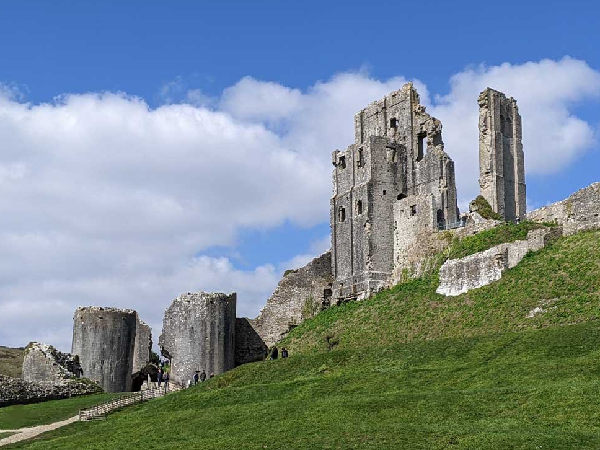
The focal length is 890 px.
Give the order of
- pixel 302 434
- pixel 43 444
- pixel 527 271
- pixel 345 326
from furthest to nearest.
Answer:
pixel 345 326, pixel 527 271, pixel 43 444, pixel 302 434

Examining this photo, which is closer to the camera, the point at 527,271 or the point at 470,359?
the point at 470,359

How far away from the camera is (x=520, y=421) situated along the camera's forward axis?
2155 cm

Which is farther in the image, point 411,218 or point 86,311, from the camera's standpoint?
point 411,218

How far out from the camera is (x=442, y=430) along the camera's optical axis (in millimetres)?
21647

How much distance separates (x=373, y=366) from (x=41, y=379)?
55.9ft

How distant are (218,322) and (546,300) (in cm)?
1618

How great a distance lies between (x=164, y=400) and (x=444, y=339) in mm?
10673

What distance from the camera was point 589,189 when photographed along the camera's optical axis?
4120 cm

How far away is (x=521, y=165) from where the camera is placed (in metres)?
60.2

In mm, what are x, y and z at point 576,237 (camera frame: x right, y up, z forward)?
(12369, -569, 39754)

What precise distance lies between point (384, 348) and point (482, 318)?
6.32 metres

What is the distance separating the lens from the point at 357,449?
21150 millimetres

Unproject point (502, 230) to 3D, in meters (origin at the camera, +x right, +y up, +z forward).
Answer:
(10.24, -0.30, 44.92)

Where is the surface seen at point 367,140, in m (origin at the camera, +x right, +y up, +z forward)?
(4.21, 5.25, 55.07)

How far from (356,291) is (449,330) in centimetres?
1410

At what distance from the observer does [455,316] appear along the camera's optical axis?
40252 millimetres

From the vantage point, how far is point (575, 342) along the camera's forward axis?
27719mm

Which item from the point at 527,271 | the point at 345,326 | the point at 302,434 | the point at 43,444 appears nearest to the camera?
the point at 302,434

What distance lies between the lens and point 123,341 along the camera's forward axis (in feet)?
140

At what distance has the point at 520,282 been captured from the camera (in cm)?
3900

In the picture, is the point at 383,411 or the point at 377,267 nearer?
the point at 383,411

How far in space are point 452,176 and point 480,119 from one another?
7.99 m
